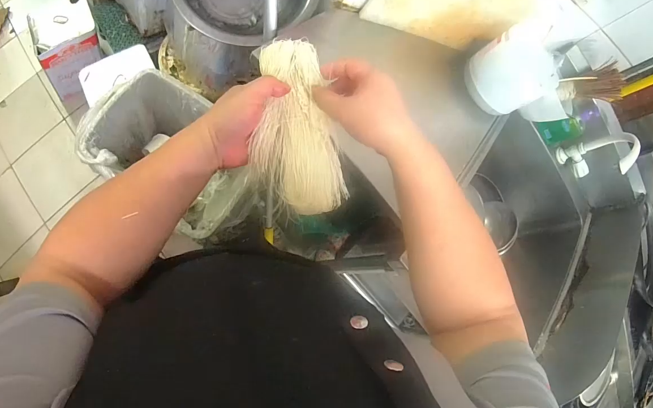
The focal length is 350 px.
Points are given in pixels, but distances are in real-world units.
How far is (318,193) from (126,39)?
97.4 centimetres

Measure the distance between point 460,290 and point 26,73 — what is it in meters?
1.68

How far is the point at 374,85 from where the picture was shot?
0.35 meters

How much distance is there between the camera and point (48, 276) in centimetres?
21.3

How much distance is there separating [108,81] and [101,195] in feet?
2.64

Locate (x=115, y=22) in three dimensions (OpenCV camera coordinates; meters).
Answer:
(-0.696, -0.621, 0.898)

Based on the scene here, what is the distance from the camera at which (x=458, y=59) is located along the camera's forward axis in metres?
0.71

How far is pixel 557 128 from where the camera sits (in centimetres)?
77.7

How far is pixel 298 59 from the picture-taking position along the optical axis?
382mm

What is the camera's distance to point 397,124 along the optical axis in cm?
33.6

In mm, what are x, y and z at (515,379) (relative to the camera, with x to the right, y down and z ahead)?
(161, 143, 232)

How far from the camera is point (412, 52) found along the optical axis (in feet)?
2.19

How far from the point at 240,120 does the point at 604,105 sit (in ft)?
2.99

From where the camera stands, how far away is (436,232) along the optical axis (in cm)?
33.2

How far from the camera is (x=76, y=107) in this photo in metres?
1.07

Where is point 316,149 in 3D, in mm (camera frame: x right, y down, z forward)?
(-12, -63, 402)

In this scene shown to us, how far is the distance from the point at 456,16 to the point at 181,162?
0.60 meters
